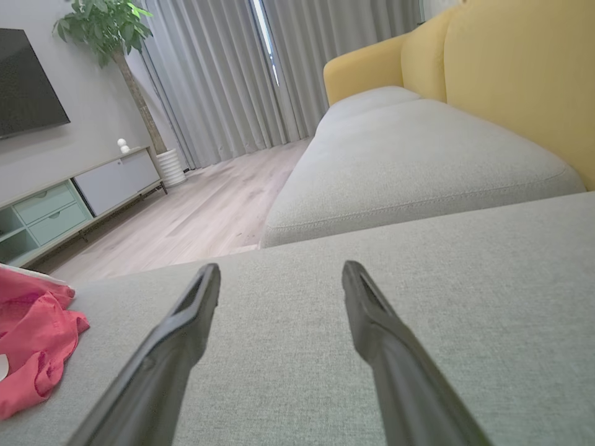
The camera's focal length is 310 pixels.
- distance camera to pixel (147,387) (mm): 59
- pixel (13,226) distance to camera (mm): 1696
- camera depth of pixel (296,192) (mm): 682
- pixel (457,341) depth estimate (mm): 200
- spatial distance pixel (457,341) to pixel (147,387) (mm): 201
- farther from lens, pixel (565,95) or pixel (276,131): pixel (276,131)
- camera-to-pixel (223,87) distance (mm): 3546
